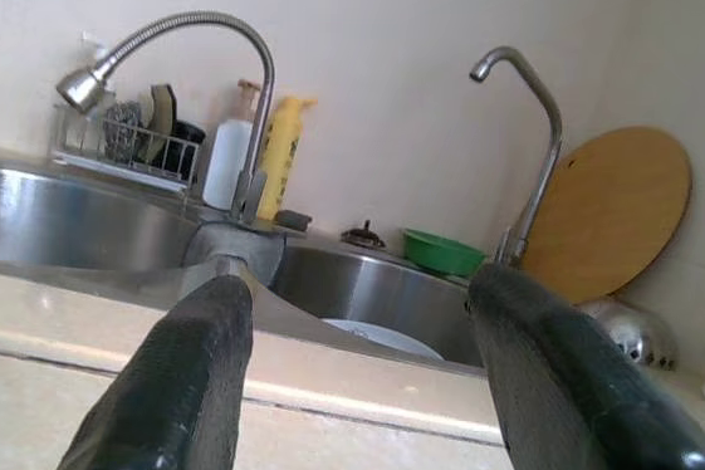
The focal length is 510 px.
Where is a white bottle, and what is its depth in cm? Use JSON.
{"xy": [230, 150], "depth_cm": 76.9}
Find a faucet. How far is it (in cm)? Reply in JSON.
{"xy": [82, 87], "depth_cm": 55.0}
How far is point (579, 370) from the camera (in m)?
0.064
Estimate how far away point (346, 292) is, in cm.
76.2
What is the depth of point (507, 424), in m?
0.086
